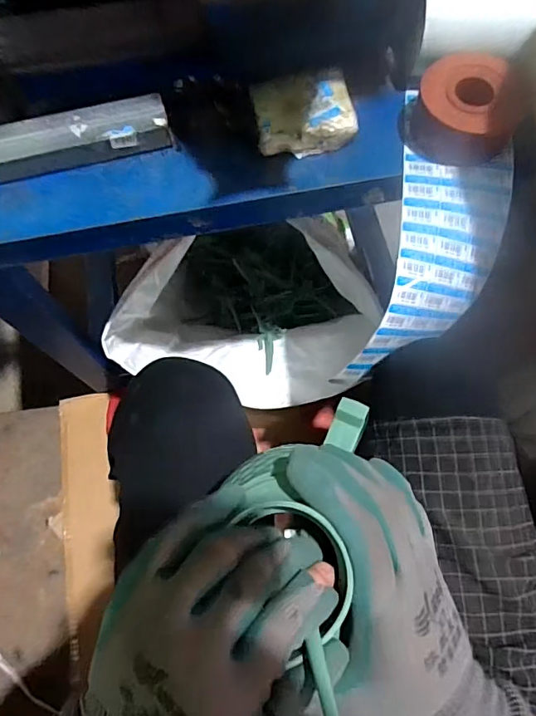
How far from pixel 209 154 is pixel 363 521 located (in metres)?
0.42

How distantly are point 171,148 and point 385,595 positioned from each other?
0.45m

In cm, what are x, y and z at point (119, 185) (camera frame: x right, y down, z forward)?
(-14.9, -17.3, 48.6)

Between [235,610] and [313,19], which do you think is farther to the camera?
[313,19]

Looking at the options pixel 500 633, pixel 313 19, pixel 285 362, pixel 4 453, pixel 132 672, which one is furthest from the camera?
pixel 4 453

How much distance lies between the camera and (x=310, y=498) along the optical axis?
25.5 centimetres

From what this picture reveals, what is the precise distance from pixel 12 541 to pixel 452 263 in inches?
35.15

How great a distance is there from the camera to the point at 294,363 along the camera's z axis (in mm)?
838

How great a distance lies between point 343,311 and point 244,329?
0.20 metres

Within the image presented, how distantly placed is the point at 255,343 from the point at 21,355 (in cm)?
63.1

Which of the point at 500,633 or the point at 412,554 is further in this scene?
the point at 500,633

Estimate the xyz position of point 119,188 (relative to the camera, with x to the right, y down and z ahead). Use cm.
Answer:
(-14.9, -16.9, 48.5)

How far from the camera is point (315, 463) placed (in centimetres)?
27.3

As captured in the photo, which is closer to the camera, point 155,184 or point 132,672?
point 132,672

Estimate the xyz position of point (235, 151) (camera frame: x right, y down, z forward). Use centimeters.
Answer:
(-3.5, -22.1, 51.7)

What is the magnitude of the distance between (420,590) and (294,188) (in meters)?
0.37

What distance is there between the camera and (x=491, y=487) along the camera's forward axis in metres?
0.41

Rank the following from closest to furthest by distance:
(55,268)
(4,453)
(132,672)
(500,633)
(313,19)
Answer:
(132,672), (500,633), (313,19), (4,453), (55,268)

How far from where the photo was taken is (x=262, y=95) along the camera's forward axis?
1.624ft

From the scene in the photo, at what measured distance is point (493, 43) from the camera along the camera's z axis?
1.566 feet

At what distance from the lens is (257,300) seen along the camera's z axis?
987mm

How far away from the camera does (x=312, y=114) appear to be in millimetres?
475

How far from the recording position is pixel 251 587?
227 millimetres
